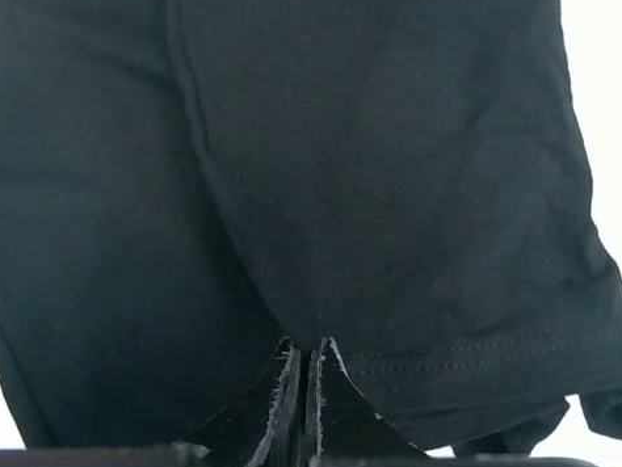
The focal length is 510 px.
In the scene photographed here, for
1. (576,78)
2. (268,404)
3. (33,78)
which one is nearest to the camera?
(268,404)

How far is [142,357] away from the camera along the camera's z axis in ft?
0.513

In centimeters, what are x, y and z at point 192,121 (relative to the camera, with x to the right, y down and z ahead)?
(-3.5, -3.3, 15.5)

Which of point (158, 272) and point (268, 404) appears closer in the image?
point (268, 404)

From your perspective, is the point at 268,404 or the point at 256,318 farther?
the point at 256,318

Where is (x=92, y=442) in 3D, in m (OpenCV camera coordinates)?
(-0.066, 0.064, 0.155)

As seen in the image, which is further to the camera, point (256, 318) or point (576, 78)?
point (576, 78)

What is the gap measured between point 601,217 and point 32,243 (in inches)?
7.81

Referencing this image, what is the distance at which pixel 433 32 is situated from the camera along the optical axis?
16.3 cm

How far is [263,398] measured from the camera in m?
0.097

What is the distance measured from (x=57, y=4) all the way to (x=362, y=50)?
0.088 m

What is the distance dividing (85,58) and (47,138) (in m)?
0.025

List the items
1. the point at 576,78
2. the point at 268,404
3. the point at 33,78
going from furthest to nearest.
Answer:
the point at 576,78 > the point at 33,78 > the point at 268,404

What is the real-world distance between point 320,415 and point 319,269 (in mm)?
75

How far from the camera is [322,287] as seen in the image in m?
0.160

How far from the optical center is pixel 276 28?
6.22 inches

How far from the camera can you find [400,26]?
162mm

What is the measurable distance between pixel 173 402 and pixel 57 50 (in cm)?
10.8

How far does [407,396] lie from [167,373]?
74 mm

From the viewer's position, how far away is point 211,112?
0.155 meters

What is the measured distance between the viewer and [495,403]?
15.4 centimetres

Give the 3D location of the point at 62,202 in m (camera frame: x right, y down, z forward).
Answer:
(-0.071, -0.009, 0.150)

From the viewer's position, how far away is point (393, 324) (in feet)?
0.527
